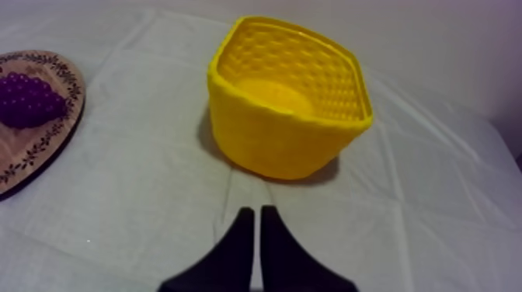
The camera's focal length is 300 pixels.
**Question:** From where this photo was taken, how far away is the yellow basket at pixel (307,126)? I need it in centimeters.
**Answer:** Maybe 27.2 cm.

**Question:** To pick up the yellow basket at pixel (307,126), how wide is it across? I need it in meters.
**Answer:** Best guess: 0.161 m.

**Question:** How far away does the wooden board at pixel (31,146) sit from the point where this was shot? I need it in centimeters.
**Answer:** It's 26.3 cm away.

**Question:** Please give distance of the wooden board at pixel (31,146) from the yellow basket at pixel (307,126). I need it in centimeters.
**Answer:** I get 30.3 cm.

